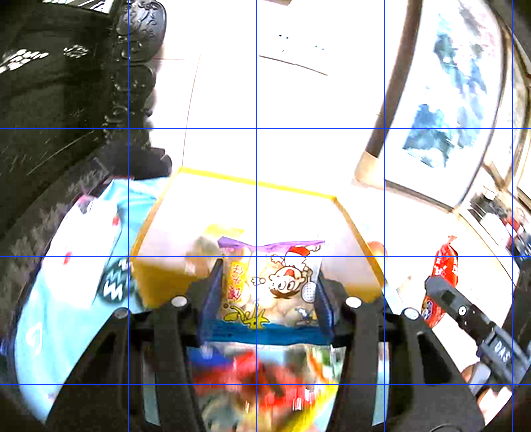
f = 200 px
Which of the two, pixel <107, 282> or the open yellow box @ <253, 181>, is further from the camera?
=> the open yellow box @ <253, 181>
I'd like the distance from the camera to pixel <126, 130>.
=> 13.6 inches
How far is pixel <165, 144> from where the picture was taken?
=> 18.1 inches
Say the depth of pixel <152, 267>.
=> 6.8 inches
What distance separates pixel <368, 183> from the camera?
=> 20.4 inches
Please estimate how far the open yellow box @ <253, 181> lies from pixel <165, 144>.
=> 10.7 inches
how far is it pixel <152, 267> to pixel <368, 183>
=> 21.6 inches
